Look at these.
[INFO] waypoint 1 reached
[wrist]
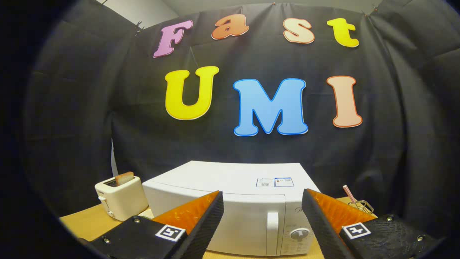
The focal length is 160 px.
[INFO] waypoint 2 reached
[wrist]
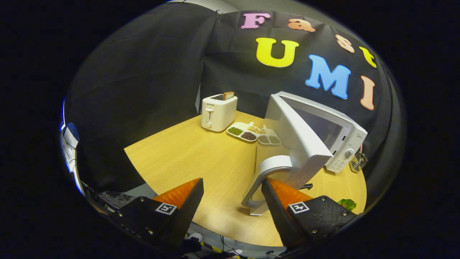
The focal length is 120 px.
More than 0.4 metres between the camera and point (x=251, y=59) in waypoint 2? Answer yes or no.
yes
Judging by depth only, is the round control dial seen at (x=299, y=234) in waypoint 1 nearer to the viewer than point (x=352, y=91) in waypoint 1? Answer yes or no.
yes
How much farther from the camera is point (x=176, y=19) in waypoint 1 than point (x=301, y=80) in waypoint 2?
0.325 metres
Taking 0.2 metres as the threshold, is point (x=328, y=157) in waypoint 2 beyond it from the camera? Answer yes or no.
no
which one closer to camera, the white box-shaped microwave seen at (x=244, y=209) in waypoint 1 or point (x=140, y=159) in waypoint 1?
the white box-shaped microwave seen at (x=244, y=209) in waypoint 1
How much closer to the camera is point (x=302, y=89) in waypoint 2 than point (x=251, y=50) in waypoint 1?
0.126 metres
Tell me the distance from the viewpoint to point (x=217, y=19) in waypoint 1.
0.863 metres
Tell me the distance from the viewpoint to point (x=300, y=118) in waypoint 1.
0.686 metres
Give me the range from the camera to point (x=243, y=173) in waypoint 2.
0.353 metres
